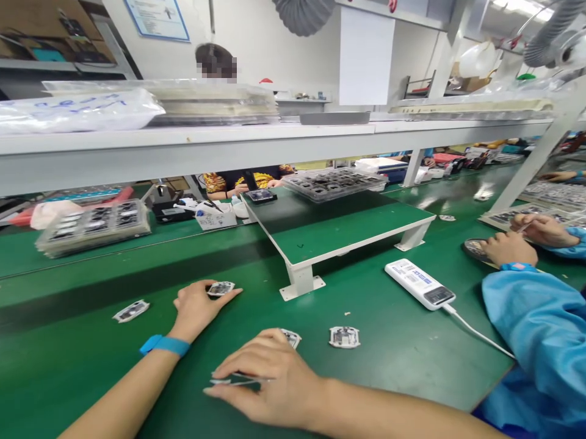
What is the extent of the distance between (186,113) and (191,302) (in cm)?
43.5

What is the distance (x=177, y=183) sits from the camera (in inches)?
119.24

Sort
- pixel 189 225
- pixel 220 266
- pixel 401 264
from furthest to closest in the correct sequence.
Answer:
pixel 189 225
pixel 220 266
pixel 401 264

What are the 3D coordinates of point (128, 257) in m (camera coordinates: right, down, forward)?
(-0.483, 0.151, 0.669)

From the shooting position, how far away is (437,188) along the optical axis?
3.876ft

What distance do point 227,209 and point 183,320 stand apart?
433 millimetres

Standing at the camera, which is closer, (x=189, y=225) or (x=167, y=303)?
(x=167, y=303)

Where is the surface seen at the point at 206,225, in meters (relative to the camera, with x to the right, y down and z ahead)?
(-0.296, 0.028, 0.738)

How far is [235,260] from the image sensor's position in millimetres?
585

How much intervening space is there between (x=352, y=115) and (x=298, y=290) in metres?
0.439

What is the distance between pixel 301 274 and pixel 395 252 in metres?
0.319

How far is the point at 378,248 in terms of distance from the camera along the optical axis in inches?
20.44

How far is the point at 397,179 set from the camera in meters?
1.038

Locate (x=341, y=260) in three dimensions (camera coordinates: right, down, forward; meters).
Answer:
(0.126, 0.142, 0.490)

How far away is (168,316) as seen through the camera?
45.3cm

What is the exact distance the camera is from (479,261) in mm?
467

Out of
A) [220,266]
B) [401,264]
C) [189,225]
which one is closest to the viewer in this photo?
[401,264]

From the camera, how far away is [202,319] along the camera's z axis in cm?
38.0

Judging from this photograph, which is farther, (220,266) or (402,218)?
(220,266)

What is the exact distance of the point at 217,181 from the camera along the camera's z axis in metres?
1.139

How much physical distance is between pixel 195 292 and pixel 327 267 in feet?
0.939

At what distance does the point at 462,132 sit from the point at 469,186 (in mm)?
1538

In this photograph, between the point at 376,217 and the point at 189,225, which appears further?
the point at 189,225
